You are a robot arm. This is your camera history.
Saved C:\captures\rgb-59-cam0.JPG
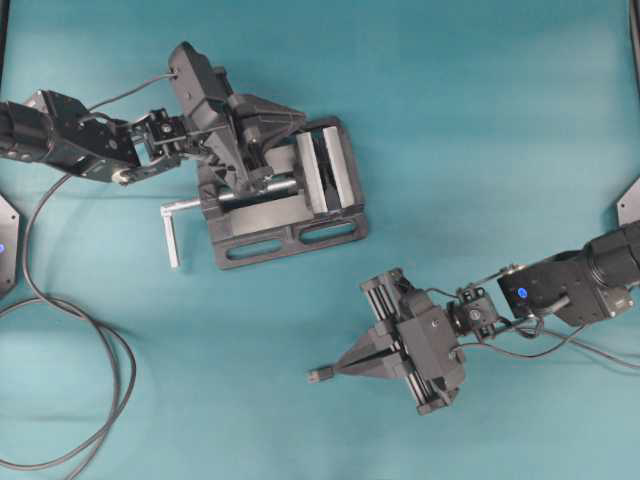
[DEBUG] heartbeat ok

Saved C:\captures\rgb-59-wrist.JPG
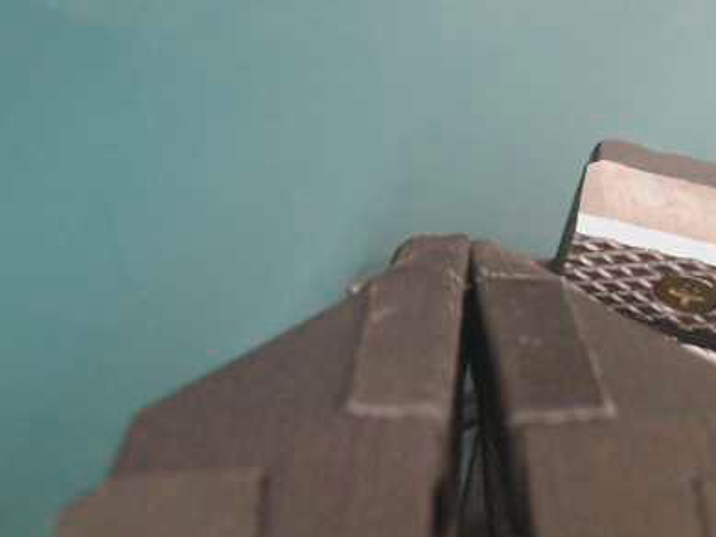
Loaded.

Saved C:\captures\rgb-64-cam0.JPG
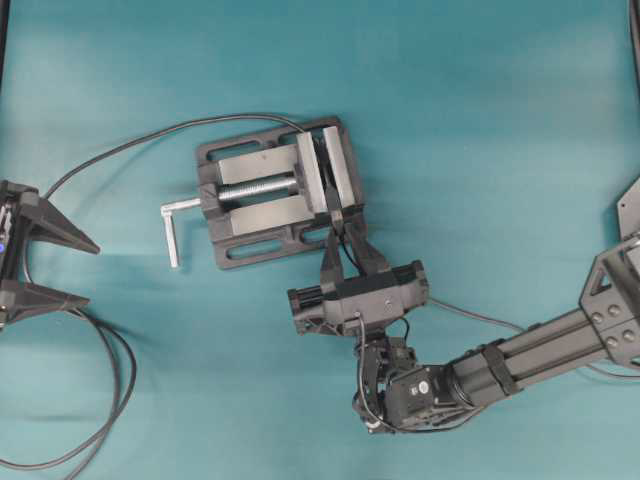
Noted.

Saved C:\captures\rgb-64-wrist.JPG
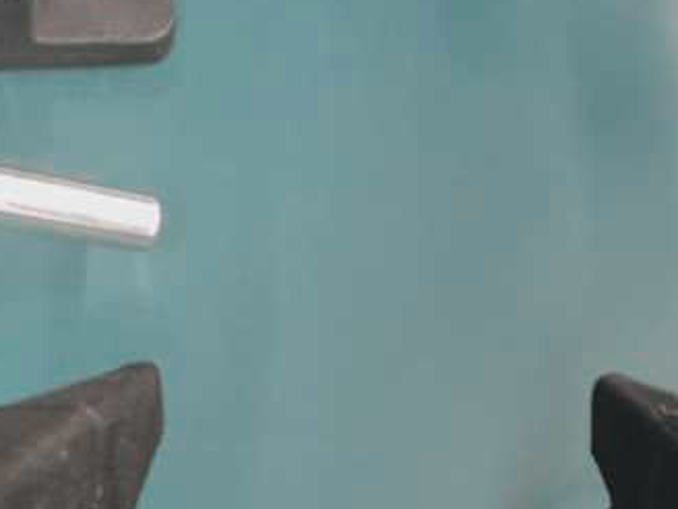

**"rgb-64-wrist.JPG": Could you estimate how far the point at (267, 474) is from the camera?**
approximately 10.6 inches

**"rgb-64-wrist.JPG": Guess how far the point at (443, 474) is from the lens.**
approximately 11.0 inches

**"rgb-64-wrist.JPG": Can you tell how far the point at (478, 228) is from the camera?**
approximately 12.1 inches

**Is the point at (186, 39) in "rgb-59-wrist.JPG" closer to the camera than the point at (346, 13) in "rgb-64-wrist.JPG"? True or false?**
true

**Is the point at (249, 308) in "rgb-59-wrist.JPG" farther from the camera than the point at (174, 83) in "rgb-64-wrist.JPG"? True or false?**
false

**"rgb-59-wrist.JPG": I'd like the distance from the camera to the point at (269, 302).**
approximately 8.3 inches

